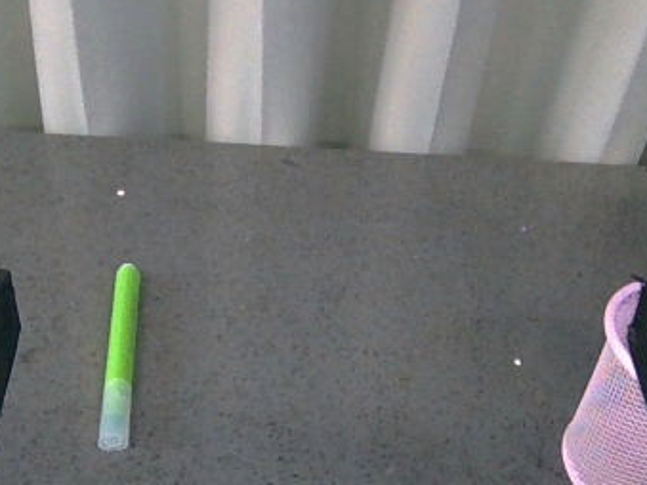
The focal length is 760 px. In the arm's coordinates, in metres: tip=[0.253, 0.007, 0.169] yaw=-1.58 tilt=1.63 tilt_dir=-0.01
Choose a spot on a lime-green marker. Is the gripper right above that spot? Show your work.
Lime-green marker: pixel (119, 358)
Spot straight below the gripper: below the image
Gap right in the image ≈ -0.076 m
Gap up in the image ≈ 0.257 m
Image right, in the arm's axes = (cos(yaw), sin(yaw)) = (cos(-1.58), sin(-1.58)) = (-0.009, -1.000)
Image up, in the arm's axes = (-sin(yaw), cos(yaw)) = (1.000, -0.009)
Move = gap right × image right + gap up × image up = -0.076 × (-0.009, -1.000) + 0.257 × (1.000, -0.009) = (0.258, 0.074) m
New position = tip + move = (0.253, 0.007) + (0.258, 0.074) = (0.511, 0.081) m
Distance to move = √(0.258² + 0.074²) = 0.268 m
Lined up (within 0.02 m)? 0.268 ≥ 0.02, so no
